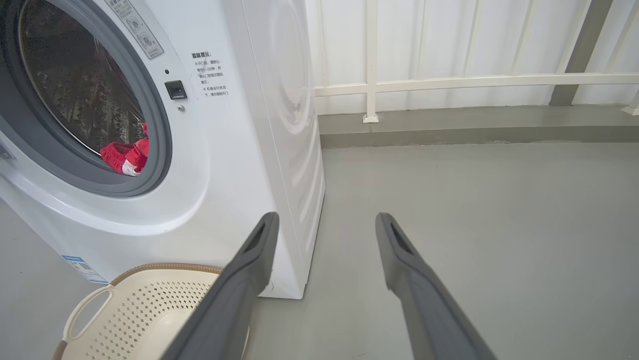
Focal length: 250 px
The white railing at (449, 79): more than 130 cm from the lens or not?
no

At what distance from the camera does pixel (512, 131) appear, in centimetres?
Maybe 97.8 cm.

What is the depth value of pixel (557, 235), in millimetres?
The camera is 614 mm from pixel (557, 235).

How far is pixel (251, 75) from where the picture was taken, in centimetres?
The camera is 29.1 cm from pixel (251, 75).

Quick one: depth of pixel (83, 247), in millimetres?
Looks like 520 mm.

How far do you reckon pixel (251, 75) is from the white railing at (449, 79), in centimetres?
Around 105.1 cm, point to point.

